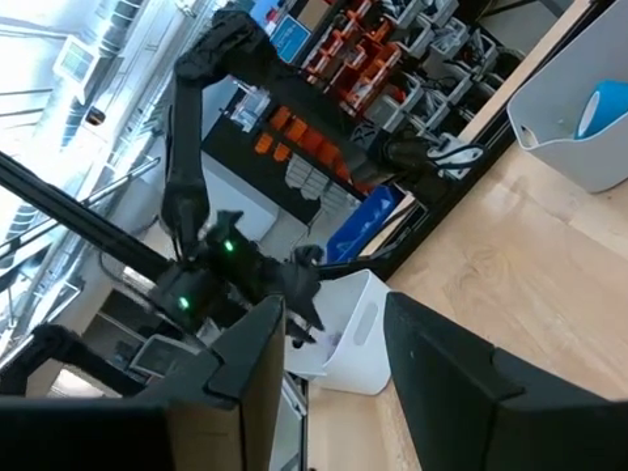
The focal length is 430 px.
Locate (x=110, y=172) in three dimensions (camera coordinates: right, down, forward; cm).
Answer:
(-211.8, -65.9, 429.1)

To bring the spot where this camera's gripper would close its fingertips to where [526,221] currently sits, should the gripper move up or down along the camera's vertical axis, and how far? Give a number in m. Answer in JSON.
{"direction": "up", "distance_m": 0.034}

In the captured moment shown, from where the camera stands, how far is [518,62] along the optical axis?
2128mm

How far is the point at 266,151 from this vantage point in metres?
2.806

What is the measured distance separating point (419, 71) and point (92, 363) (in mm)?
2039

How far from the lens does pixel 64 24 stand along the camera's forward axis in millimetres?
3427

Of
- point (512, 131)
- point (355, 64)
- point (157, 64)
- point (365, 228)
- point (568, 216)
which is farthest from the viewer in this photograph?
point (157, 64)

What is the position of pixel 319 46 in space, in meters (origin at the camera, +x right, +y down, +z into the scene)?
(0.027, -0.990, 2.225)

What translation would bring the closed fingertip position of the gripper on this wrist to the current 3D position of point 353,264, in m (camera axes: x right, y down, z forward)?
(0.058, 0.028, 0.571)

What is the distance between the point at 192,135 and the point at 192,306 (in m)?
0.211

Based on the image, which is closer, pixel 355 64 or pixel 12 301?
pixel 355 64

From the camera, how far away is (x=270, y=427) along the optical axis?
0.080 meters

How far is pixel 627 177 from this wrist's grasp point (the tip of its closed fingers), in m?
0.390

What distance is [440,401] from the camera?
0.075 m

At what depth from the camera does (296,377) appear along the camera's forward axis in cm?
69.3

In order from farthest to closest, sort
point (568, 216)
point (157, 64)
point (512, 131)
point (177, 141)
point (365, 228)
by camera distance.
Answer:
1. point (157, 64)
2. point (365, 228)
3. point (512, 131)
4. point (177, 141)
5. point (568, 216)

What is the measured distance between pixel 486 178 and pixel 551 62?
0.182 metres

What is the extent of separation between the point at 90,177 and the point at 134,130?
2.145 feet

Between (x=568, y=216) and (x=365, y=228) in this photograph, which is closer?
(x=568, y=216)

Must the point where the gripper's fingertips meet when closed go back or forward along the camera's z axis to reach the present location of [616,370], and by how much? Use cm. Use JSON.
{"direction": "forward", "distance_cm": 18.5}

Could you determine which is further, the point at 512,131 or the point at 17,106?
the point at 17,106

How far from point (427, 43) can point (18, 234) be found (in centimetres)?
382.3

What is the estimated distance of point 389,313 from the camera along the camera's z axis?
10.1 cm

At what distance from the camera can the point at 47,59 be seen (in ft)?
11.632

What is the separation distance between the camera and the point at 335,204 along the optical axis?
9.916ft

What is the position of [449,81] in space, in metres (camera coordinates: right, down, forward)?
(0.681, -0.777, 2.179)
